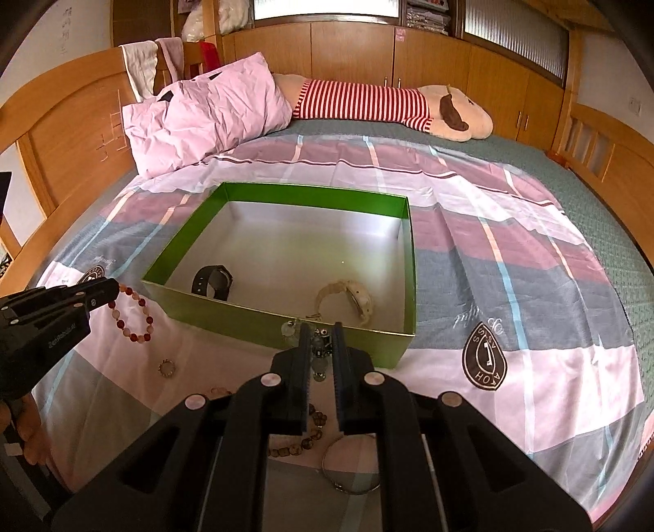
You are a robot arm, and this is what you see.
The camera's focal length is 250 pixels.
(1) Check if the cream watch seen at (360, 294) is closer to camera than the dark beads seen at (307, 444).
Solution: No.
(2) How far is point (137, 213) from where the picture was taken, in centimeters? Roughly is fine. Leave out the unit.
Solution: 44
(3) What's the distance from my viewpoint to point (136, 330), in centimeters? Roughly is fine. Leave out the unit.
Solution: 25
(4) Kindly provide the distance between point (408, 231) and the dark beads seen at (307, 444). In centimeters, please. Roughly is fine. Leave out the unit.
Solution: 24
(5) What depth does the camera see point (227, 135) at, in centimeters? Roughly is fine. Leave out the unit.
Solution: 61
(6) Point (408, 231) is how far from the camera, in centimeters? Roughly is fine. Leave out the unit.
Solution: 27
(7) depth from camera for point (509, 199)
In centimeters, please. Roughly is fine. Leave out the unit.
Solution: 47
(8) Depth to point (485, 406), please. In centimeters, please. Roughly is fine. Leave out the unit.
Solution: 18
